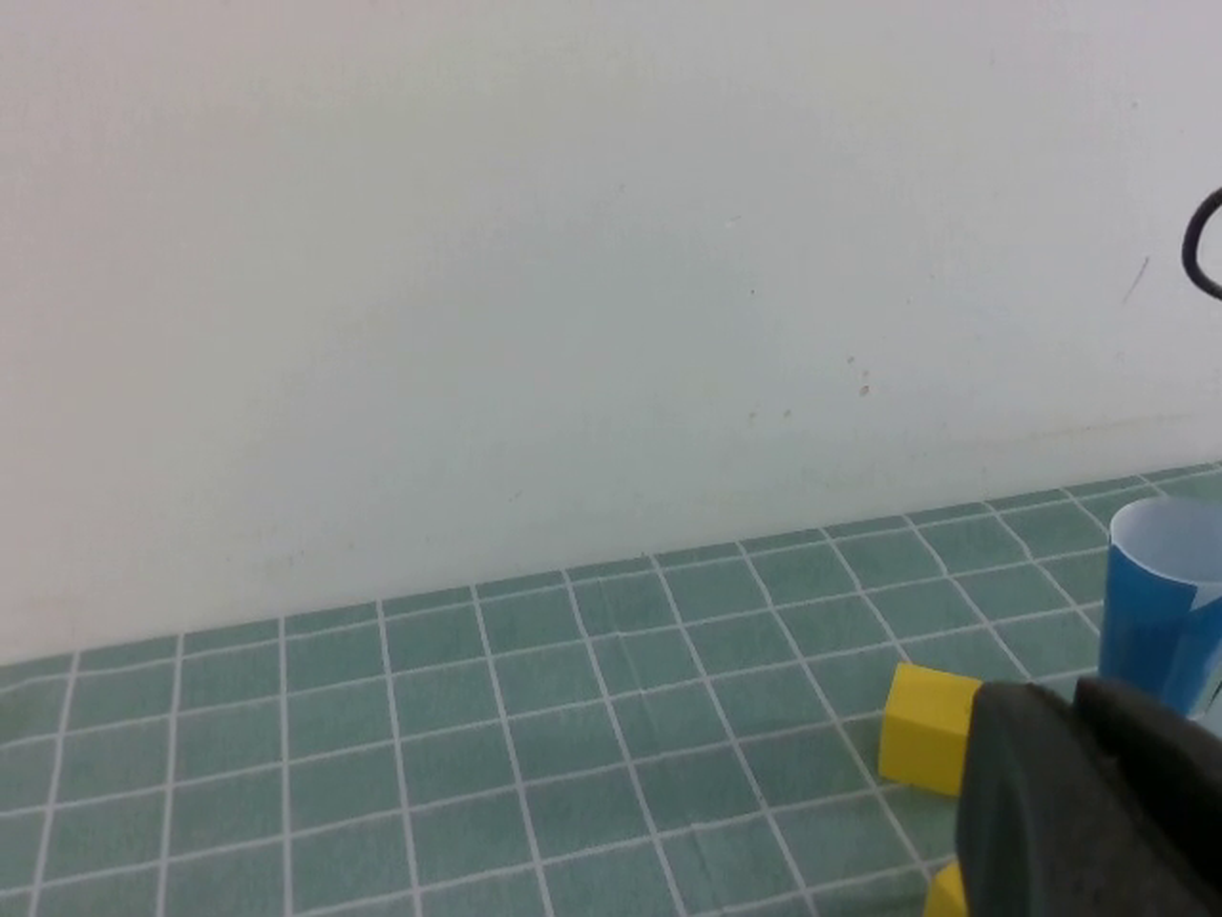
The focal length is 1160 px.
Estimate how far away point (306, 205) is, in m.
0.537
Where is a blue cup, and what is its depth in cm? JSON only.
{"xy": [1165, 612], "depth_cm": 43.7}
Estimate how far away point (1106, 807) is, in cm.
8.8
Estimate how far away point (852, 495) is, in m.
0.719
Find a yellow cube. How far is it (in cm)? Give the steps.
Position in the image: (930, 726)
Edges: (915, 788), (937, 672)
Apparent size = √((937 − 915)² + (788 − 672)²) = 118 px
Physical size ≈ 5.3 cm
Depth = focal length × physical size ÷ apparent size = 1160 × 5.3 ÷ 118 = 52.1 cm
